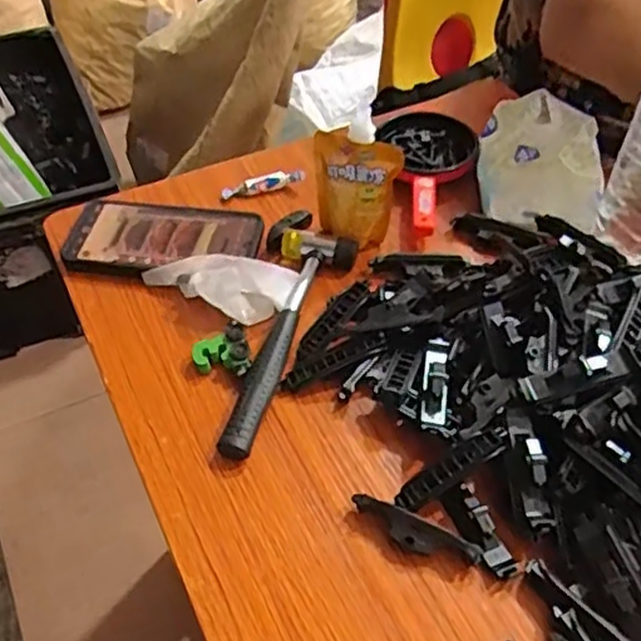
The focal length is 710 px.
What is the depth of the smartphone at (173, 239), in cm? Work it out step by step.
Edge pixels: (69, 233), (259, 249)
Actual span across the view ~ 16.1 cm
Span in the image = sqrt((259 - 69)**2 + (249 - 233)**2) = 191 px
Depth = focal length * actual span / span in the image = 710 * 16.1 / 191 = 59.8 cm
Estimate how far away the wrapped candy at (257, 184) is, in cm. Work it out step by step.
Edge pixels: (220, 195), (304, 174)
Actual span across the view ~ 7.8 cm
Span in the image = sqrt((304 - 220)**2 + (195 - 174)**2) = 87 px
Depth = focal length * actual span / span in the image = 710 * 7.8 / 87 = 63.7 cm
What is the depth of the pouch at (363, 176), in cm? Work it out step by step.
Edge pixels: (356, 120), (365, 252)
Actual span across the view ~ 10.6 cm
Span in the image = sqrt((365 - 356)**2 + (252 - 120)**2) = 132 px
Depth = focal length * actual span / span in the image = 710 * 10.6 / 132 = 57.0 cm
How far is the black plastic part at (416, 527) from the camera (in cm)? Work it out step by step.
Edge pixels: (351, 501), (480, 561)
Actual span across the view ~ 8.6 cm
Span in the image = sqrt((480 - 351)**2 + (561 - 501)**2) = 142 px
Depth = focal length * actual span / span in the image = 710 * 8.6 / 142 = 43.0 cm
